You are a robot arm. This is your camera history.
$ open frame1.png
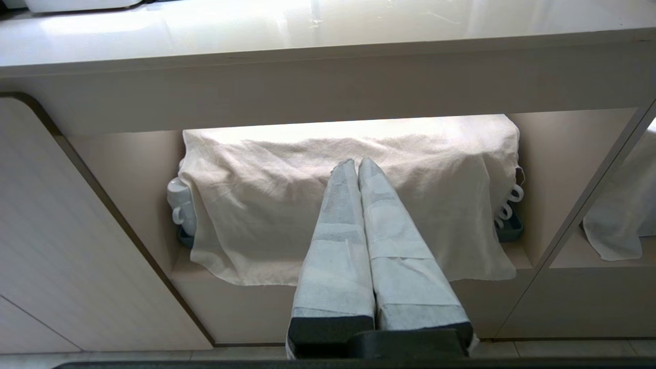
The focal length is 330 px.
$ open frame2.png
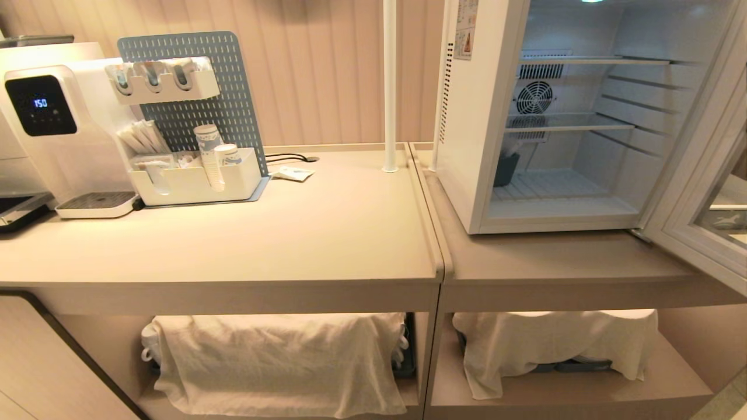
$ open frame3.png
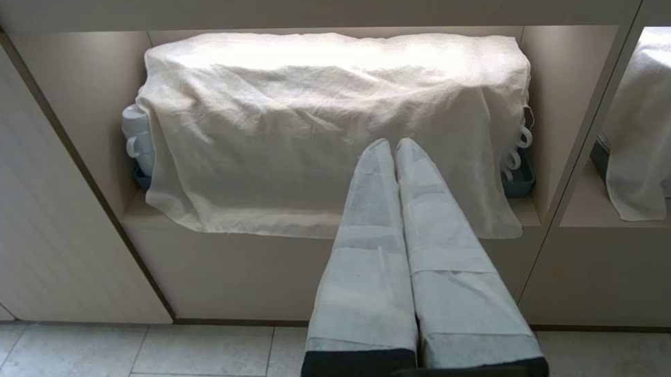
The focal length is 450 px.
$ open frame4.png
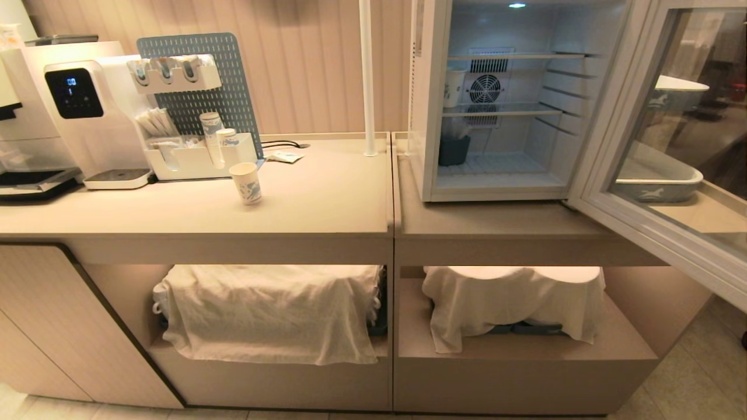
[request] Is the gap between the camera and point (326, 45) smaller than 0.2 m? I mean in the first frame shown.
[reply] no
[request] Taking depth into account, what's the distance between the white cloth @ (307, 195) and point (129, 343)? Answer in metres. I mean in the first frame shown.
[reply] 0.747
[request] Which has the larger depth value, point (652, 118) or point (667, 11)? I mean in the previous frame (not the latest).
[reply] point (652, 118)
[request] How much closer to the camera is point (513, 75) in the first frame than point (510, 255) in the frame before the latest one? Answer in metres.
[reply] 0.474
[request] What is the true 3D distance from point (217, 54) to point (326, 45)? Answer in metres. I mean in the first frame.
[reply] 0.128
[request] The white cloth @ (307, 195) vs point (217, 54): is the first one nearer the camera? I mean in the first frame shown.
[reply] no
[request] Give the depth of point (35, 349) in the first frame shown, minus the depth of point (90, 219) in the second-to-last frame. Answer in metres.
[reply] 0.170
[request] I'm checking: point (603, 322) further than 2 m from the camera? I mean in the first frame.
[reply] no
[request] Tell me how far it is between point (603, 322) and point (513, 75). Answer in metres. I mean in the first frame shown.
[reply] 0.865
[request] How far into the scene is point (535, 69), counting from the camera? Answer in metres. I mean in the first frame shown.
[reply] 0.403
